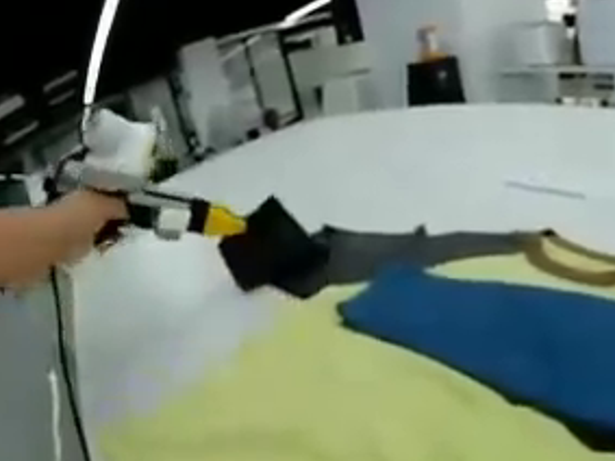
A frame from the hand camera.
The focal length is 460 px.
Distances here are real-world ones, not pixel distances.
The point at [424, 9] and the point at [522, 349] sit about 3.1 meters from each other.
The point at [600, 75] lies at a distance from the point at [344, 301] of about 2.5 meters.
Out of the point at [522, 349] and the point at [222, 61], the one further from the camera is the point at [222, 61].
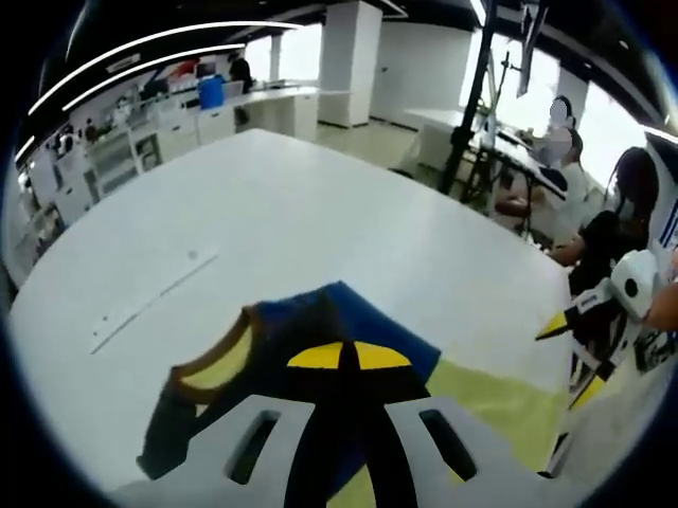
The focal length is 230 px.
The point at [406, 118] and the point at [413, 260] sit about 4.5 meters from each other.
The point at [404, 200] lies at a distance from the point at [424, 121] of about 1.6 meters.
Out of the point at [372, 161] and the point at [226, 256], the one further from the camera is the point at [372, 161].
